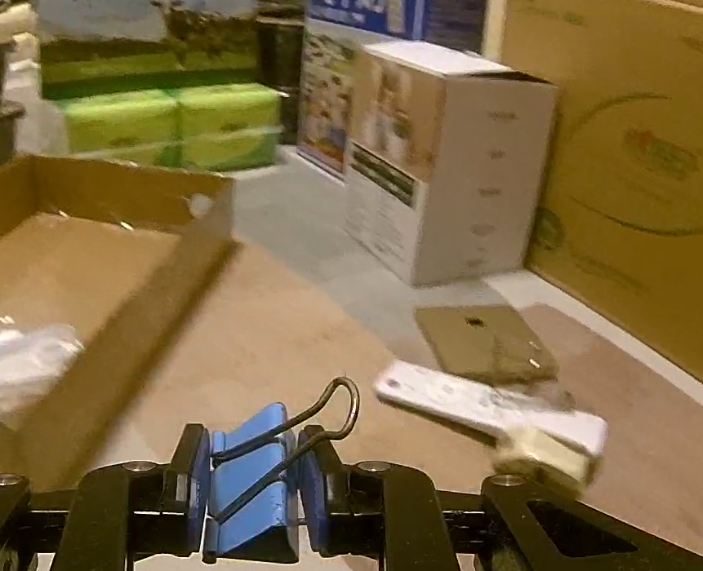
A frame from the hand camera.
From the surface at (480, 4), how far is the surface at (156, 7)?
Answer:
Approx. 36.3 cm
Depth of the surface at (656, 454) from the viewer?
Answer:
Approx. 36.4 cm
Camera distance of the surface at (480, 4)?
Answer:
Approx. 58.2 cm
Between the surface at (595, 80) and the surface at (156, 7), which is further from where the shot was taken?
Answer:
The surface at (156, 7)
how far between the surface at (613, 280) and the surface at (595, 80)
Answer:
Approx. 17.1 cm
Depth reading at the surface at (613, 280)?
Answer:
Approx. 50.3 cm
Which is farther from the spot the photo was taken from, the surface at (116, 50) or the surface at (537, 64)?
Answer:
The surface at (116, 50)
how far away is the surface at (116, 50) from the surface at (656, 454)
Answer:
Approx. 66.2 cm
